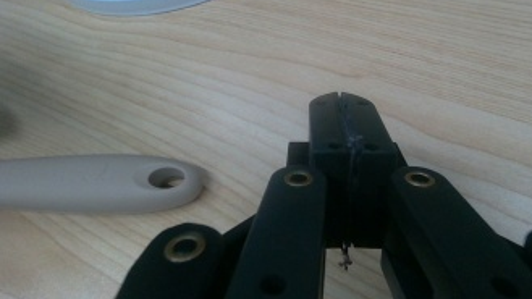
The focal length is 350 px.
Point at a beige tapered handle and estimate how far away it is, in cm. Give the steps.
Position in the image: (122, 185)
Edges: (81, 155), (81, 210)
Size in the image = 210 - 155 = 55 px
Actual size ~ 2.1 cm
Distance = focal length * actual size / size in the image = 350 * 2.1 / 55 = 13.4 cm
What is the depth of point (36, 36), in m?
0.217
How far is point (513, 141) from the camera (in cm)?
13.5
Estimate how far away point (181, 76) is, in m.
0.179
